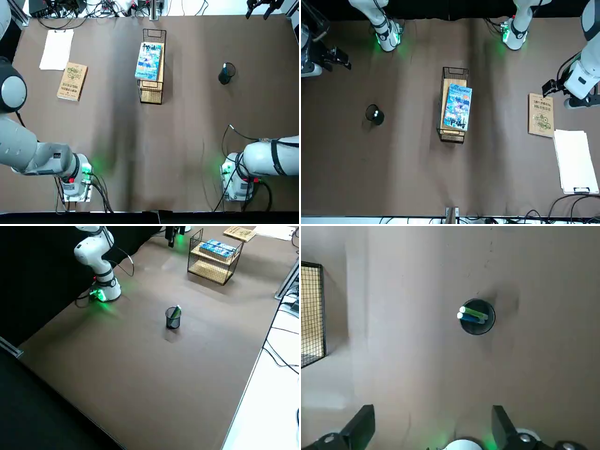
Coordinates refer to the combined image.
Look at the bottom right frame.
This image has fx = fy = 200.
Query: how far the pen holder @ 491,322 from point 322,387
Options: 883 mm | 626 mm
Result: 626 mm
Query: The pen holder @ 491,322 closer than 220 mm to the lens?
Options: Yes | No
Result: No
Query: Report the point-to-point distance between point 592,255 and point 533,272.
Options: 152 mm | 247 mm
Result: 152 mm
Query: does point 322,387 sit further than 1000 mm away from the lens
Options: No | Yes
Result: No
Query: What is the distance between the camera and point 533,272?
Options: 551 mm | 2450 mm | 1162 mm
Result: 551 mm
